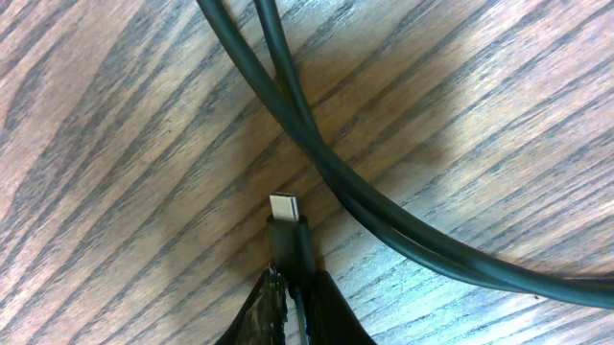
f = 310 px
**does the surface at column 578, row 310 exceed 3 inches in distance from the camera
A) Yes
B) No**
A

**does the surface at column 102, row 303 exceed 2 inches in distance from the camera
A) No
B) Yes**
B

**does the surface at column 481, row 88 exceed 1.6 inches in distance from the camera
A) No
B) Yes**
B

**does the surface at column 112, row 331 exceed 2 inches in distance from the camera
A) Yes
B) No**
A

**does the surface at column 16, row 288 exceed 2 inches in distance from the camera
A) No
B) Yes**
B

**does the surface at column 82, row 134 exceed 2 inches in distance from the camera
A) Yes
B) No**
A

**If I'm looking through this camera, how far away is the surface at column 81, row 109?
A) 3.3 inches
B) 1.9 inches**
A

